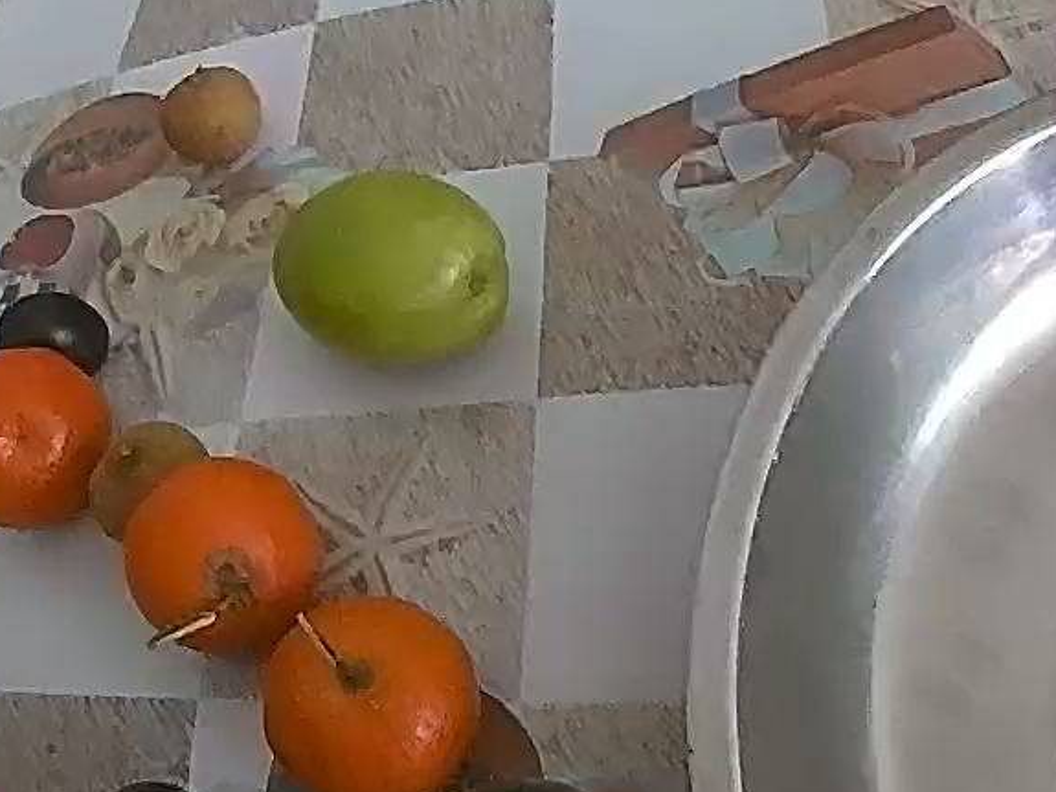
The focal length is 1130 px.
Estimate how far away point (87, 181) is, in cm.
28.9
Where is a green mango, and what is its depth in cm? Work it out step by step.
Pixel: (392, 267)
Opposite edges: (272, 269), (509, 269)
Span in pixels = 509 - 272 = 237 px
Real span ≈ 4.7 cm
Depth = focal length × real span / span in pixels = 1130 × 4.7 / 237 = 22.4 cm
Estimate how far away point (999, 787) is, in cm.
17.2
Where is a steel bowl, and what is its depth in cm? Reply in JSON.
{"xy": [755, 465], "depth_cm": 17.0}
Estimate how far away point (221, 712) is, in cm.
21.7
